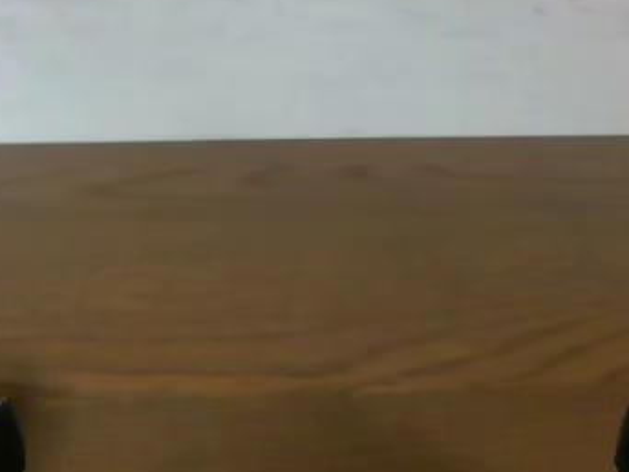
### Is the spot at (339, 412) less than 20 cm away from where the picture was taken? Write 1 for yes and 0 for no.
0

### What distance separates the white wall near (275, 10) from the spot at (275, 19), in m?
0.008 m

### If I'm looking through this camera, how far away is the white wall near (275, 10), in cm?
55.1 cm

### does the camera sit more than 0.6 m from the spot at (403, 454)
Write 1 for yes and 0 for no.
0

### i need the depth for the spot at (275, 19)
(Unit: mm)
555 mm

